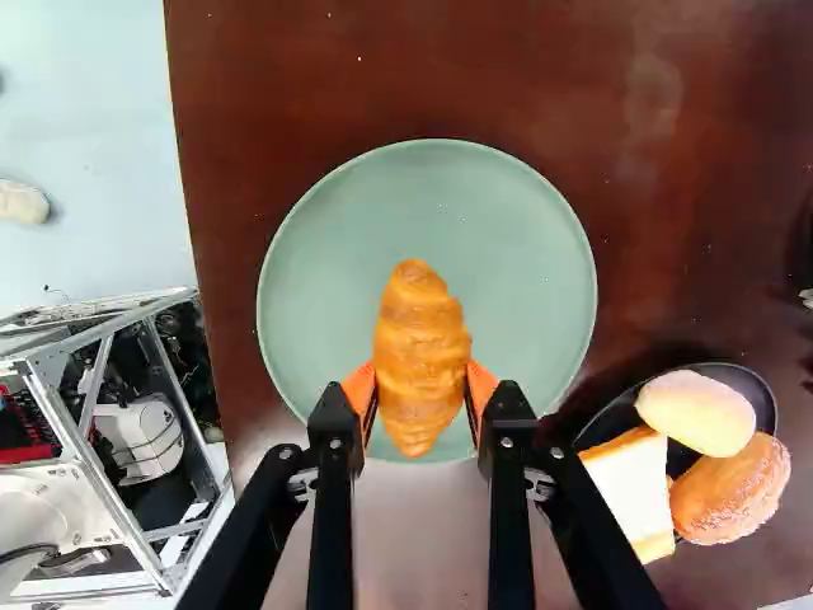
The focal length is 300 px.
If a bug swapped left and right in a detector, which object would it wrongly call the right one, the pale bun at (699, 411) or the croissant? the croissant
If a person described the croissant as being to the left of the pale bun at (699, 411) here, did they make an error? no
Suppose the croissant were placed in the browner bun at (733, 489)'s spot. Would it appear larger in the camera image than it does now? no
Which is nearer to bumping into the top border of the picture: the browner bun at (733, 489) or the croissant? the croissant
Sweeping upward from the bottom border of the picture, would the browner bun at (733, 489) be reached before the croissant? yes
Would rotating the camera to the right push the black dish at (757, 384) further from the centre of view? no
